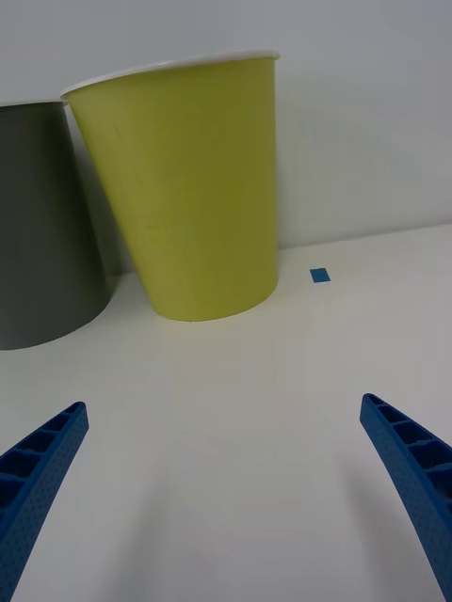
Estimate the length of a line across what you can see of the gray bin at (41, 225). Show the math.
Physical size ≈ 24.3 cm
Edge pixels: (54, 102), (54, 338)
Size in pixels = 338 - 102 = 236 px
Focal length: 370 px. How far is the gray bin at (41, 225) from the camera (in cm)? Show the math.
Depth = focal length · physical size / size in pixels = 370 · 24.3 / 236 = 38.1 cm
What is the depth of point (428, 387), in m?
0.261
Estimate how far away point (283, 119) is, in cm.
46.3
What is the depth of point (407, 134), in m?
0.472
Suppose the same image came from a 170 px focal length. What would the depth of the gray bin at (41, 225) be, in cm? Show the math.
Depth = focal length · physical size / size in pixels = 170 · 24.3 / 236 = 17.5 cm
